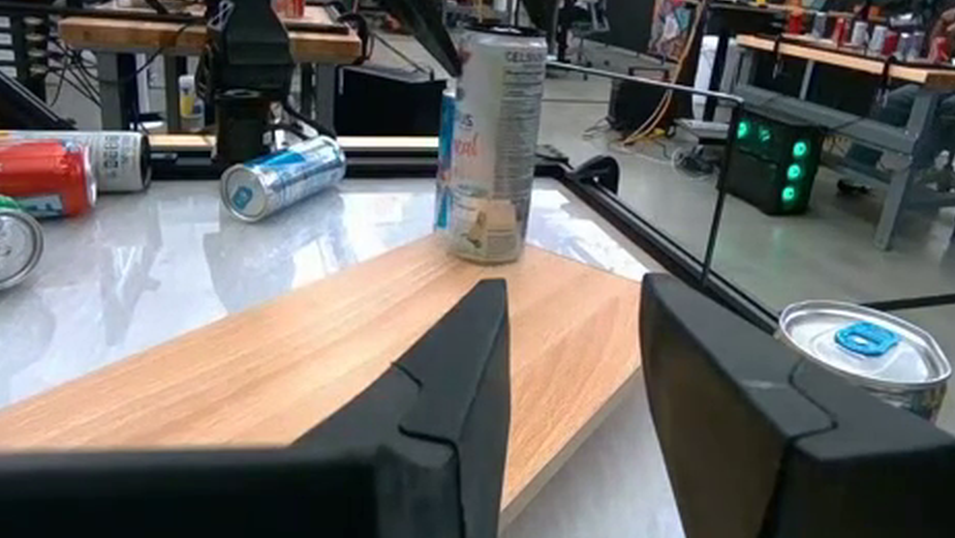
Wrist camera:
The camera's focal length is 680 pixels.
How far do the fingertips need to slide left or right to match up with the silver can at pixel (850, 338)?
Answer:
Right by 0.105 metres.
Is the gripper going to be short of the silver can at pixel (850, 338) even after moving 0.045 metres in the direction it points? Return a boolean.
Answer:
True
vertical offset, wrist-cam image, gripper line to the silver can at pixel (850, 338)
Answer:
Down by 0.065 metres.
